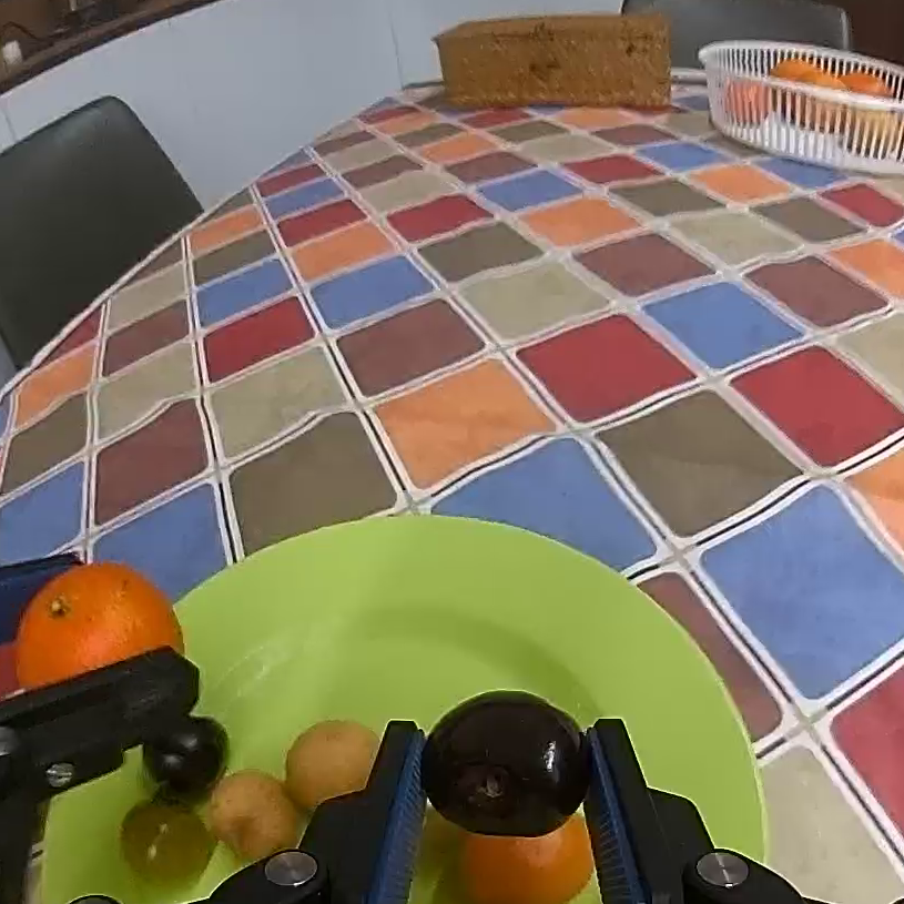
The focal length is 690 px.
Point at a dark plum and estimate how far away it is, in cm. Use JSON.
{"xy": [508, 765], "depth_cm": 10.4}
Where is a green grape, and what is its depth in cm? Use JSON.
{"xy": [168, 841], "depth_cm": 16.6}
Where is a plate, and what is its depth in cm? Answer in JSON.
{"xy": [450, 591], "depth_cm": 22.4}
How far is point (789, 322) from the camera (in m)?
0.326
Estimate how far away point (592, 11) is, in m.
1.268
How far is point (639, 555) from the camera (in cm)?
24.3
